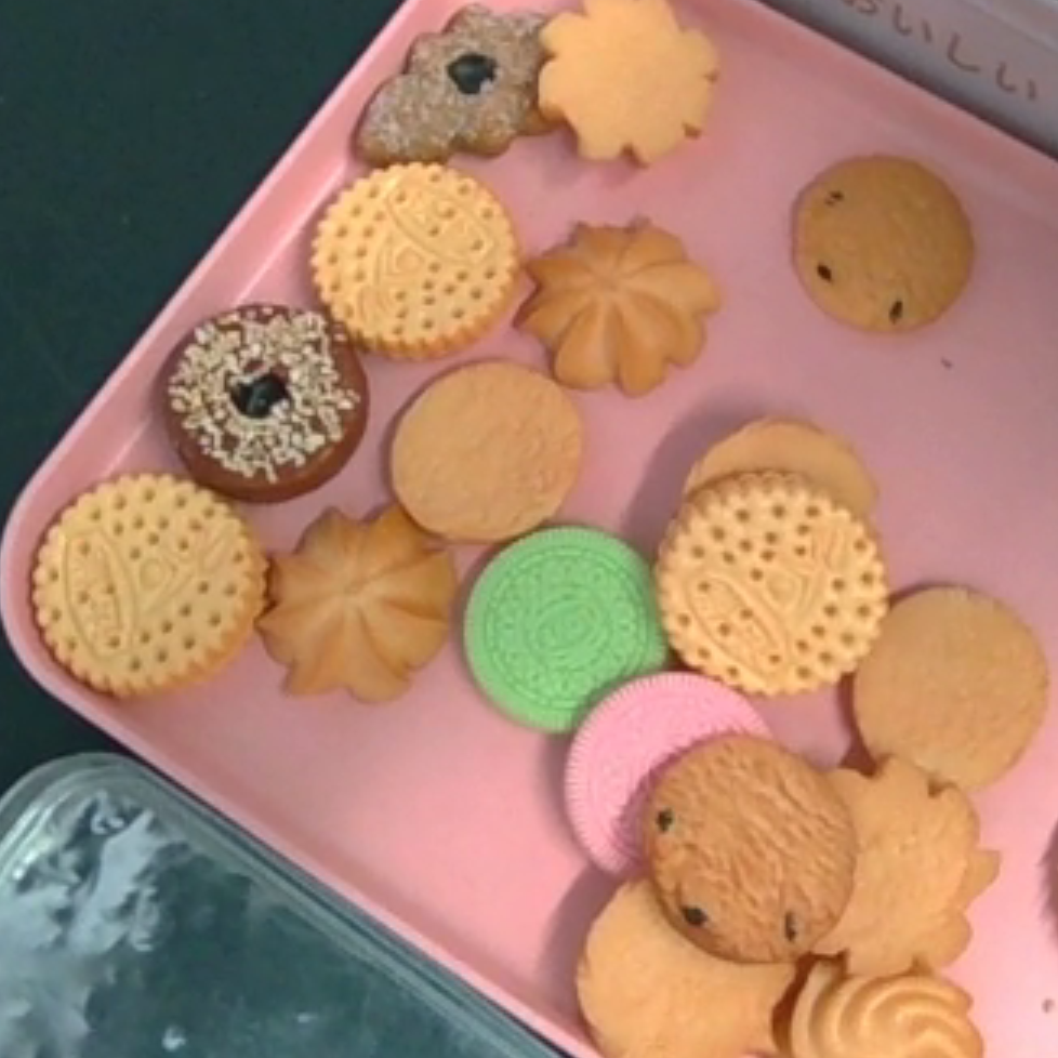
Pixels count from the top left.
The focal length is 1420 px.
If the speckled biscuit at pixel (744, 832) were slid straight up to the top edge of the photo, would it still be in the left half? Answer in JSON.
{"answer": "no"}
Dragging the speckled biscuit to the left in the image: toward the centre or away from the centre? Answer in JSON.
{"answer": "toward the centre"}
